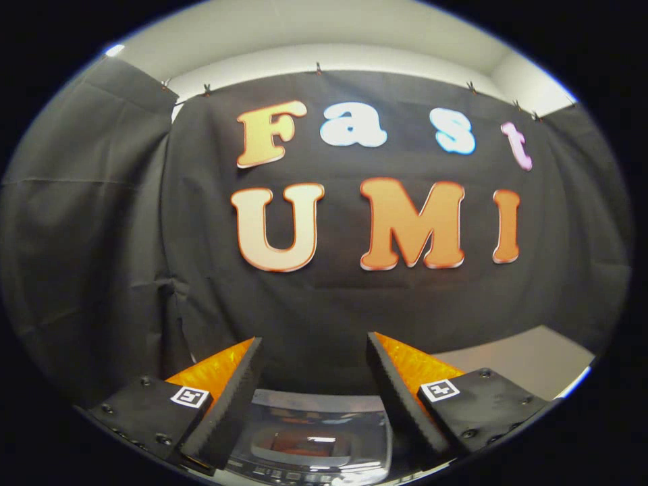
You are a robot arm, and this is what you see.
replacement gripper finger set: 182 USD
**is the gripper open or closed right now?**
It's open

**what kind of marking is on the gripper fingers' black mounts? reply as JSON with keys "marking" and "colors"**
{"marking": "square fiducial tag", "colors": ["black", "white"]}

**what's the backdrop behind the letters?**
The letters are on a black cloth hung up like a curtain.

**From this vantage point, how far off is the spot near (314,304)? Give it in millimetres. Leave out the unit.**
551

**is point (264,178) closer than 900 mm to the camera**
yes

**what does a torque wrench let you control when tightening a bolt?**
How much torque is applied

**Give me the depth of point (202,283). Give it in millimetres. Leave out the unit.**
599

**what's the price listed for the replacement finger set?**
The replacement finger set is listed at 182 USD.

